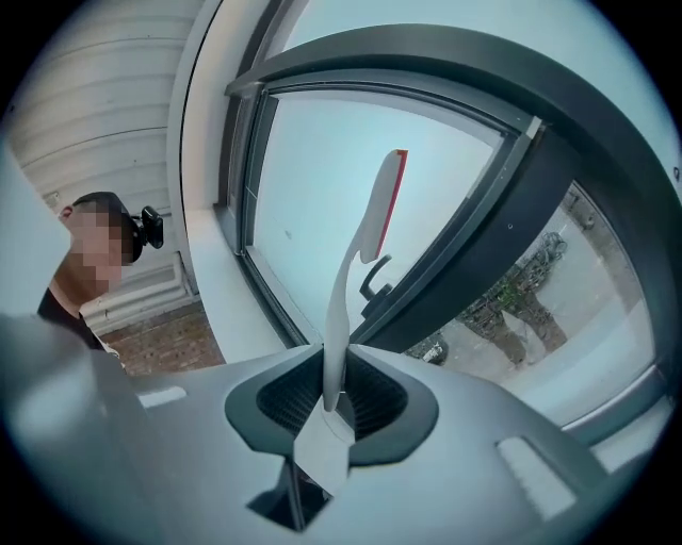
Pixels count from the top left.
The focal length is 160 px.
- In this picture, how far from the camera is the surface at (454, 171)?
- 21.5 cm
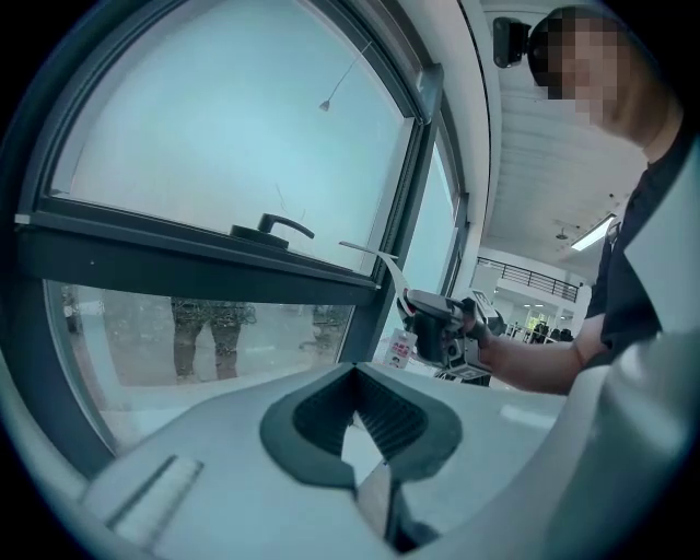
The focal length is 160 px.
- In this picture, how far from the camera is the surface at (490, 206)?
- 196.6 cm
